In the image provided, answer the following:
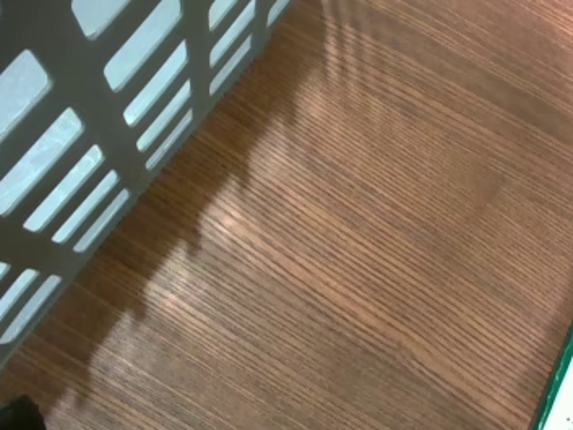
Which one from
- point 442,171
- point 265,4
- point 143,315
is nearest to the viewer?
point 265,4

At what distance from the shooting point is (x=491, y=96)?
0.25 m

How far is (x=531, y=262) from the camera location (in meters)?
0.23

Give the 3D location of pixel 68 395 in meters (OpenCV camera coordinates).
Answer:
(-0.087, 0.073, 0.214)

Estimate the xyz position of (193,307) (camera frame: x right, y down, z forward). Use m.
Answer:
(-0.039, 0.039, 0.225)

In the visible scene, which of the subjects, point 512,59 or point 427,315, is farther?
point 512,59

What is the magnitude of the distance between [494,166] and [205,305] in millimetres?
148

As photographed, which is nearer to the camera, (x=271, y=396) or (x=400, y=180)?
(x=271, y=396)

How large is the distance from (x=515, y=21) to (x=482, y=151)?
7.5cm

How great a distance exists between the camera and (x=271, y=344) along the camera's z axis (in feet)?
0.73

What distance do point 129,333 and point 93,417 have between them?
1.39 inches

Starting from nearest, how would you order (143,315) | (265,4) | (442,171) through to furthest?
(265,4)
(143,315)
(442,171)

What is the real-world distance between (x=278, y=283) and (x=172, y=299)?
45mm

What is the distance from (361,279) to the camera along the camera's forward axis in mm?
229

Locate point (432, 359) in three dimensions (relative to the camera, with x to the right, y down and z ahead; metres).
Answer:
(0.063, 0.062, 0.221)

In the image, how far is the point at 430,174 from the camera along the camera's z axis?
0.24 meters

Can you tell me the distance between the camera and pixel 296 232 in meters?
0.23

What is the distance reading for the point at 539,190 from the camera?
0.24 m

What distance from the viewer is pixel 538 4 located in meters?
0.27

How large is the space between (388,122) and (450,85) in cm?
3.8

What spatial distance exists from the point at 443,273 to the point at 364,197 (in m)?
0.05

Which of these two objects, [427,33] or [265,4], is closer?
[265,4]

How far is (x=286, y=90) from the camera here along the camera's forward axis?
0.25 meters
